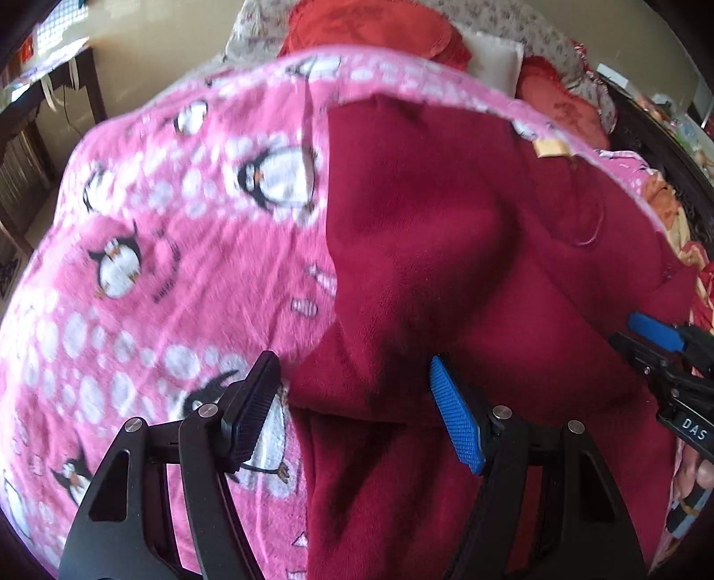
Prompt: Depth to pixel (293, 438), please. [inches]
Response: About 4.3 in.

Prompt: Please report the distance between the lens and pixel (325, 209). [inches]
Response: Close to 6.0 in.

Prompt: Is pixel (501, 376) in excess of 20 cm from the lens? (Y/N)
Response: N

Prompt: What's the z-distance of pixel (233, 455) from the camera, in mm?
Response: Pixel (233, 455) sits about 62 mm away.

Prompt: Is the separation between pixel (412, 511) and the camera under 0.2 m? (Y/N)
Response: Y

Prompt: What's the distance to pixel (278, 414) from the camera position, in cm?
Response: The camera is 11.2 cm from pixel (278, 414).

